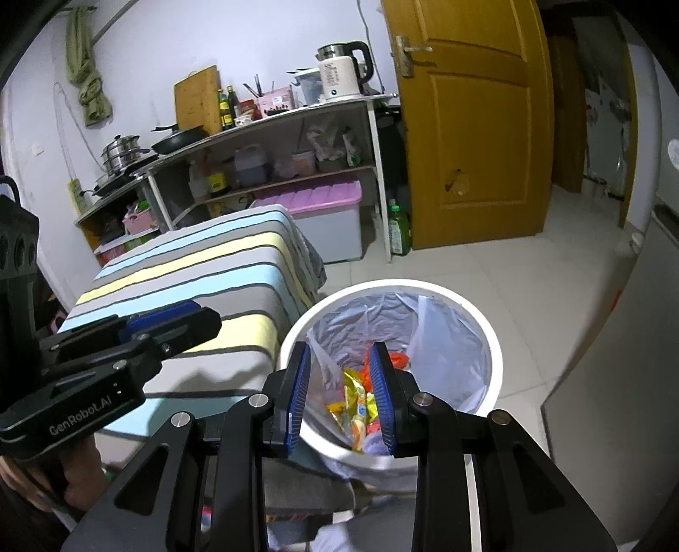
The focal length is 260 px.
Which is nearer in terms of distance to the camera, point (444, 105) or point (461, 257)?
point (444, 105)

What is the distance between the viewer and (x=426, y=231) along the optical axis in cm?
115.9

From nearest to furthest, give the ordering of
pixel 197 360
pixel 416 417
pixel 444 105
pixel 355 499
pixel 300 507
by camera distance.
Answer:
pixel 416 417 → pixel 300 507 → pixel 197 360 → pixel 355 499 → pixel 444 105

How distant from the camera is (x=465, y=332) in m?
0.29

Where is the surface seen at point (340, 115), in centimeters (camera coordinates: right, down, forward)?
(1.3, -80.7, 105.8)

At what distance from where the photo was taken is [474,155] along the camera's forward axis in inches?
36.49

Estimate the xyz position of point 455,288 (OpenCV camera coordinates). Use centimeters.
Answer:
(47.7, 1.4, 98.8)

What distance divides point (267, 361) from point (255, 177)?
1203 millimetres

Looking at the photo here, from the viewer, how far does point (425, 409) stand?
0.07 meters

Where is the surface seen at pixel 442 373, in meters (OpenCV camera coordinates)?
(0.148, 0.124, 0.332)

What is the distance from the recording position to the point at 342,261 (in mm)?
1249

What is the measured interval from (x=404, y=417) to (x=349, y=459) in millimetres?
148

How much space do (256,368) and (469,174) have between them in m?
1.15

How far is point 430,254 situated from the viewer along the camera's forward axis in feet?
3.88

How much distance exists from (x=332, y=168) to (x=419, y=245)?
562 mm

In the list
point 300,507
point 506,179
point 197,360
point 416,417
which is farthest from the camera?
point 506,179

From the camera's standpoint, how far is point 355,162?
1.17m

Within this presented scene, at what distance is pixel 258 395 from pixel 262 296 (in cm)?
23.8

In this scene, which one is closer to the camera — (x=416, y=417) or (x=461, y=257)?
(x=416, y=417)

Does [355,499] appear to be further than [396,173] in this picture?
No

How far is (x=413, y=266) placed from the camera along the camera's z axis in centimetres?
113.6

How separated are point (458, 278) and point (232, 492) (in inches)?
44.30

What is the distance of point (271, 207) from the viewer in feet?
1.80
